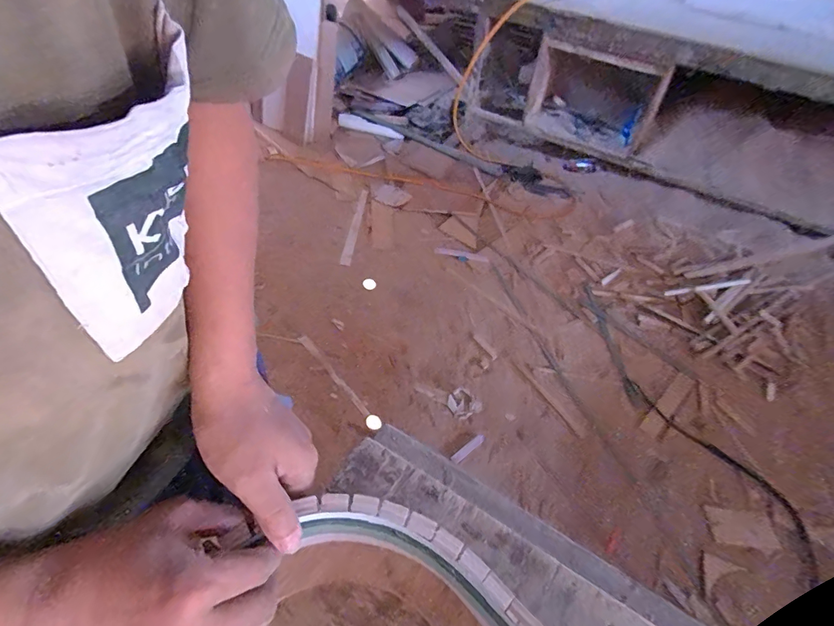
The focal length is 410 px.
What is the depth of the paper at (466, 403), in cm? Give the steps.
Endpoints: (453, 390), (473, 415)
True span: about 11.0 cm
Span in the image = sqrt((473 - 453)^2 + (415 - 390)^2) = 32 px
Distance = focal length * true span / span in the image = 410 * 11.0 / 32 = 140.9 cm
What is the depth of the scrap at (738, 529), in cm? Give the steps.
Endpoints: (704, 506), (781, 548)
True span: about 24.5 cm
Span in the image = sqrt((781 - 704)^2 + (548 - 506)^2) = 88 px
Distance = focal length * true span / span in the image = 410 * 24.5 / 88 = 114.1 cm
